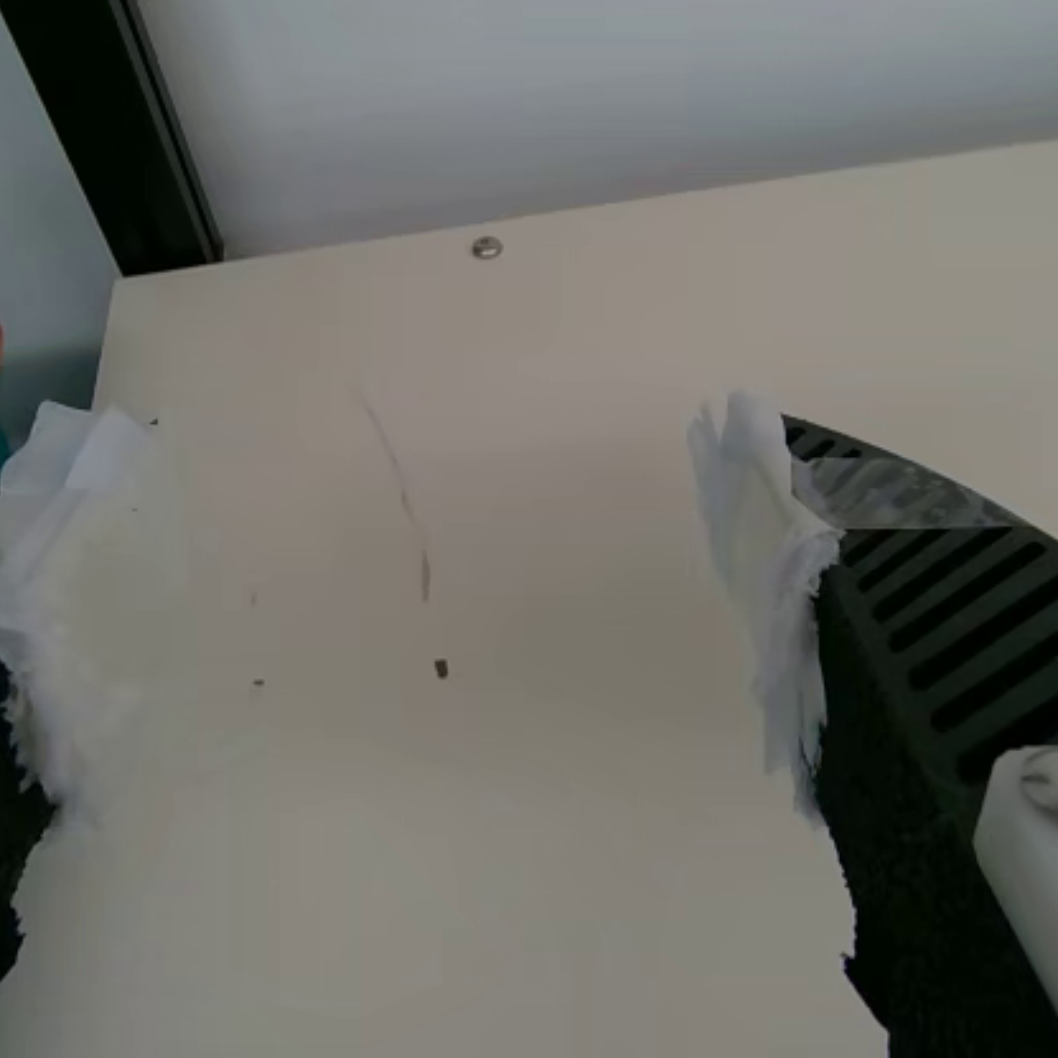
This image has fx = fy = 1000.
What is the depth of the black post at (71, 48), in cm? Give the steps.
Actual size ≈ 4.5 cm
Endpoints: (28, 69), (139, 18)
Apparent size = √((139 − 28)² + (69 − 18)²) = 122 px
Depth = focal length × actual size ÷ apparent size = 1000 × 4.5 ÷ 122 = 36.9 cm
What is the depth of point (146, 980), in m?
0.261
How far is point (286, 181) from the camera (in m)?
0.475
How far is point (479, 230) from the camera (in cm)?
44.8
